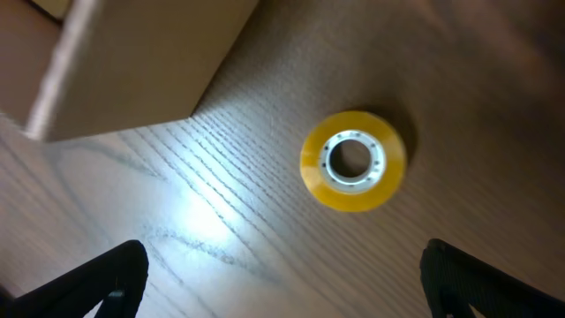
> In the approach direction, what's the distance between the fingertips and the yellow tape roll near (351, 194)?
Approximately 2.6 inches.
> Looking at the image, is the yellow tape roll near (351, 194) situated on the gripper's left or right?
Right.
